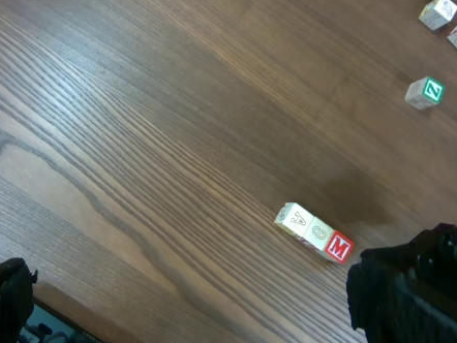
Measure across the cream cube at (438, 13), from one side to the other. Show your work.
Real size: about 3.7 cm
Opposite edges: (428, 4), (448, 21)
Apparent size = sqrt((448 - 428)^2 + (21 - 4)^2) = 26 px
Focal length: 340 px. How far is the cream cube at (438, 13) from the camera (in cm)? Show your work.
Distance from the camera = focal length * real size / apparent size = 340 * 3.7 / 26 = 48.4 cm
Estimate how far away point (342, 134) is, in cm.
45.5
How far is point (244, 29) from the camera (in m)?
0.450
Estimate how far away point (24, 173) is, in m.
0.374
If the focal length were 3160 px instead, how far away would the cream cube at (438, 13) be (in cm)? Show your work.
Distance from the camera = focal length * real size / apparent size = 3160 * 3.7 / 26 = 449.7 cm
